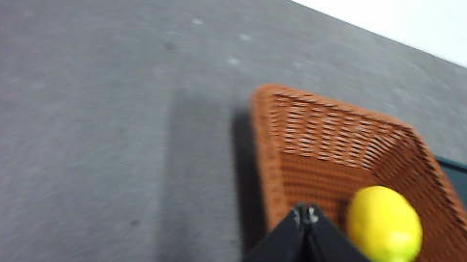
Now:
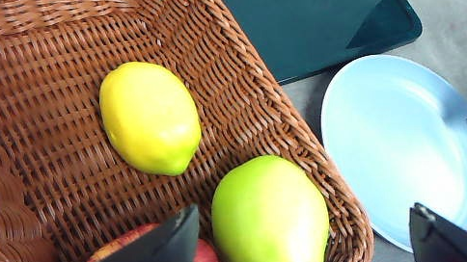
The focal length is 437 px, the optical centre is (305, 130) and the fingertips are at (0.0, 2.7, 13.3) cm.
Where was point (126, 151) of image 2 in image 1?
[366, 236]
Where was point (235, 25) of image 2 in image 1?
[455, 193]
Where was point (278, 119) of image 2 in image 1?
out of view
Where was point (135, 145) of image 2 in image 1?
[375, 233]
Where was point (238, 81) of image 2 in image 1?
[449, 234]
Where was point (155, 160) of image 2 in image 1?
[385, 250]
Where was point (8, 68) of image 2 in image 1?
[295, 171]
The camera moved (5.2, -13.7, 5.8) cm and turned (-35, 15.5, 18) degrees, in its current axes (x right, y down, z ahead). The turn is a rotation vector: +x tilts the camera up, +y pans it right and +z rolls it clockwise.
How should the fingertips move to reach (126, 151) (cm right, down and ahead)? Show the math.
In image 1: (366, 236)
Lens distortion: small
With the camera's turn undone = (366, 236) rotated by (35, -15.5, -18) degrees = (232, -44)
Shift in y = -44 − 151 = -195 px
Pixels from centre = -44 − 130 = -174 px
Depth = (focal length × move down − pixels from centre × move ahead) ÷ shift = (437 × (-13.7) − (-174) × 5.8) ÷ (-195) = (-5986.9 − (-1009.2)) ÷ (-195) = -4977.7 ÷ (-195) = 25.5 cm
Right of the camera = (x − centre x) × depth ÷ focal length = (126 − 305) × 25.5 ÷ 437 = -10.4 cm
Down from the camera = (y − centre y) × depth ÷ focal length = (151 − 130) × 25.5 ÷ 437 = 1.2 cm
From the fingertips = (right, down, depth) − fingertips = (-10.4, 1.2, 25.5) − (0.0, 2.7, 13.3) = (-10.4, -1.5, 12.2) cm
Would closing now pinch that exact spot? no
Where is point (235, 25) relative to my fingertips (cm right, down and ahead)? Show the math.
In image 1: (455, 193)
Lens distortion: small
With the camera's turn undone = (455, 193) rotated by (35, -15.5, -18) degrees = (308, -120)
Shift in y = -120 − 25 = -145 px
Pixels from centre = -120 − 130 = -250 px
Depth = (focal length × move down − pixels from centre × move ahead) ÷ shift = (437 × (-13.7) − (-250) × 5.8) ÷ (-145) = (-5986.9 − (-1450)) ÷ (-145) = -4536.9 ÷ (-145) = 31.3 cm
Right of the camera = (x − centre x) × depth ÷ focal length = (235 − 305) × 31.3 ÷ 437 = -5.0 cm
Down from the camera = (y − centre y) × depth ÷ focal length = (25 − 130) × 31.3 ÷ 437 = -7.5 cm
From the fingertips = (right, down, depth) − fingertips = (-5.0, -7.5, 31.3) − (0.0, 2.7, 13.3) = (-5.0, -10.2, 18.0) cm
Would closing now pinch that exact spot? no
